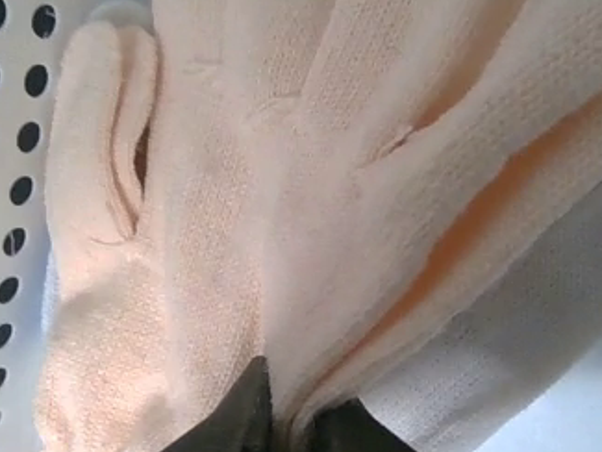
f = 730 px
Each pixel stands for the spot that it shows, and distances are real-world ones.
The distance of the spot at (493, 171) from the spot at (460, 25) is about 3 cm.
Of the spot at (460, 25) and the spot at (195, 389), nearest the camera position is the spot at (460, 25).
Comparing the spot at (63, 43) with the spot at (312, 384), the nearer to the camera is the spot at (312, 384).
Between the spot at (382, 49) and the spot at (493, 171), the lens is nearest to the spot at (493, 171).
